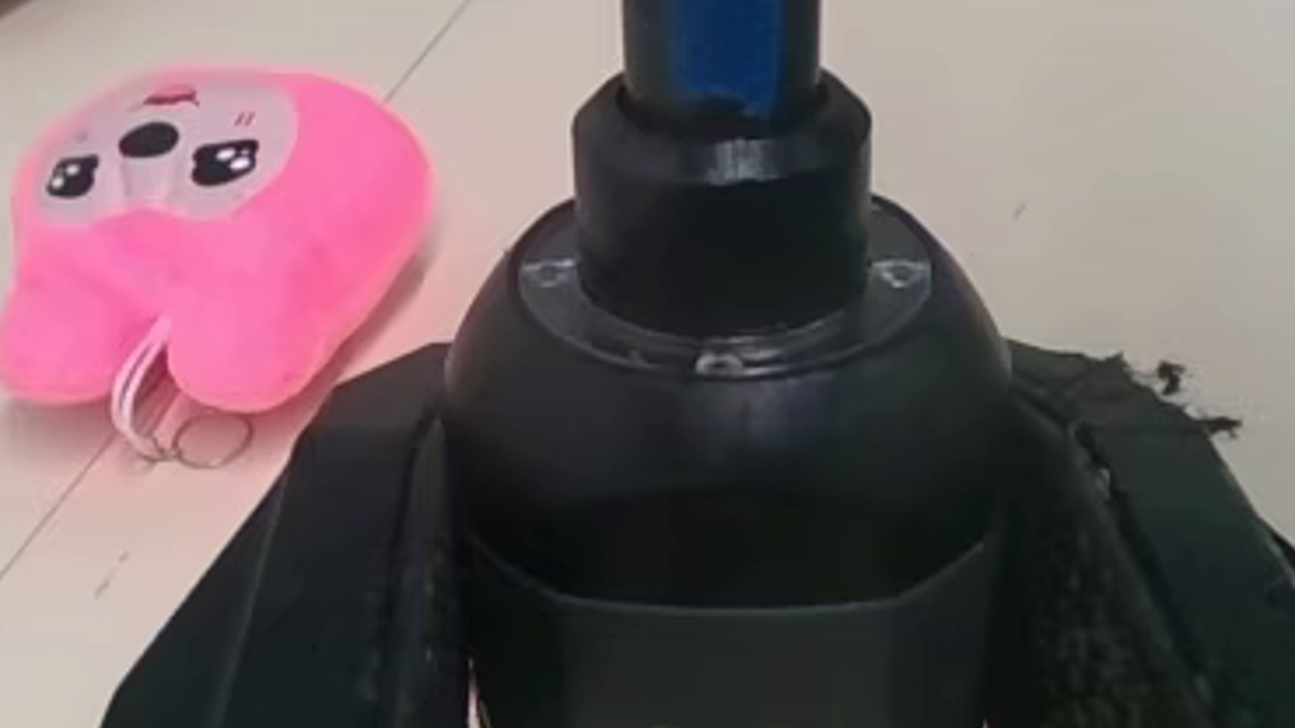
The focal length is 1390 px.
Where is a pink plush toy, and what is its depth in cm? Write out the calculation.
Position in the image: (215, 218)
Opposite edges: (14, 228), (413, 250)
Apparent size = sqrt((413 - 14)^2 + (250 - 228)^2) = 400 px
Real size ≈ 8.4 cm
Distance from the camera = focal length * real size / apparent size = 1390 * 8.4 / 400 = 29.2 cm
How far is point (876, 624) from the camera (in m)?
0.07
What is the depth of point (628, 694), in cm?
7.7
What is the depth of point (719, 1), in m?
0.07
